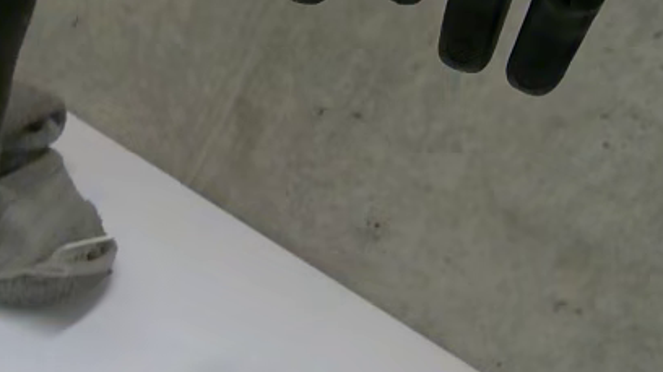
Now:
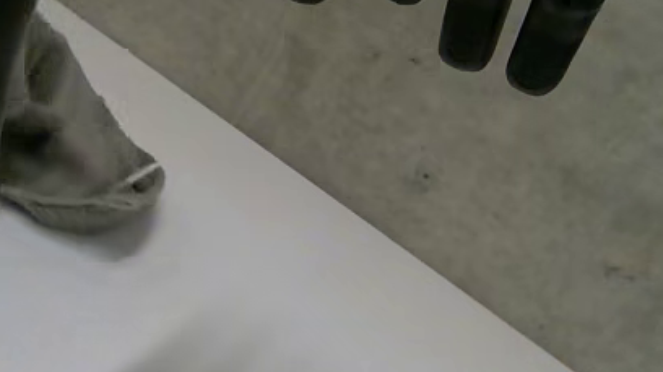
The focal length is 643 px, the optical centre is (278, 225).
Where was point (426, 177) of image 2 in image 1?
[377, 226]
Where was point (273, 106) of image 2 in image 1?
[225, 166]
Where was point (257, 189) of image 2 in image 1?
[213, 249]
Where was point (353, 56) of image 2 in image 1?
[299, 114]
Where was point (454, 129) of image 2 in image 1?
[399, 179]
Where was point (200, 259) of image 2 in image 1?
[158, 327]
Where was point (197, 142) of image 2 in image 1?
[151, 206]
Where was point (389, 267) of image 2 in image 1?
[346, 317]
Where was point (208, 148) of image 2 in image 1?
[162, 212]
